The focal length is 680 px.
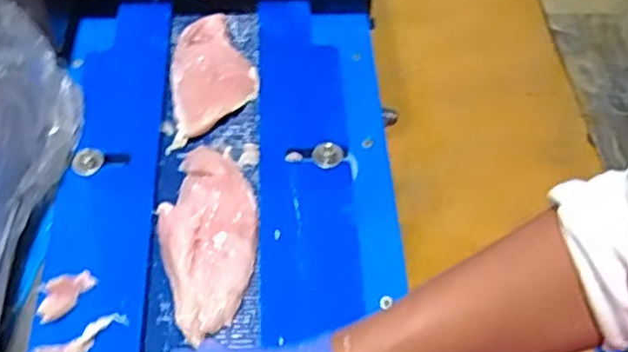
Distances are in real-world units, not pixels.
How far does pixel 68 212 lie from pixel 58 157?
0.058 metres

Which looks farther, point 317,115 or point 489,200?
point 489,200

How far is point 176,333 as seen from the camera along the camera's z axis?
58.1 centimetres

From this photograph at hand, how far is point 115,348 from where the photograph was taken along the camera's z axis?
0.557 metres

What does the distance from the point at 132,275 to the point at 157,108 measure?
202 mm

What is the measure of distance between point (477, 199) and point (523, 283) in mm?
1341

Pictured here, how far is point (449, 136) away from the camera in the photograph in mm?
1747

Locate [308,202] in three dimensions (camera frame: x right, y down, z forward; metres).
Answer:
(-0.005, 0.024, 0.636)

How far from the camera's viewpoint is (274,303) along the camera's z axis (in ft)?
1.891

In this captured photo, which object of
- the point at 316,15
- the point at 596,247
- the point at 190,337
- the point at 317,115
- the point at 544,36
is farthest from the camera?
the point at 544,36

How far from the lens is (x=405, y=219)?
1.674 meters

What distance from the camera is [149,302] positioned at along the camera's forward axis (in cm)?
60.0

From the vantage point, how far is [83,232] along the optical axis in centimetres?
61.1

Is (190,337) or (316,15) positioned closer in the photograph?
(190,337)

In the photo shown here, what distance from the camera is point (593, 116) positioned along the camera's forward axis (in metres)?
1.877

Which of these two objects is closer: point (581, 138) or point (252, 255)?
point (252, 255)

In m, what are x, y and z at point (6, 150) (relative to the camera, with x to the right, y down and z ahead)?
(-0.260, -0.021, 0.567)

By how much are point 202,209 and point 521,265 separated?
1.003ft

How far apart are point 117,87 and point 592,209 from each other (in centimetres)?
49.4

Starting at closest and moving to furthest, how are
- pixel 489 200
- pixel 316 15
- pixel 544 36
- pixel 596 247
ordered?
pixel 596 247
pixel 316 15
pixel 489 200
pixel 544 36

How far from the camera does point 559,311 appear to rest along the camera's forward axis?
0.411 meters

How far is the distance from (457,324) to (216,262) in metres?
0.247

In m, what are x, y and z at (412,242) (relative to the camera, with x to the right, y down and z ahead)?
(0.237, 0.159, 1.659)
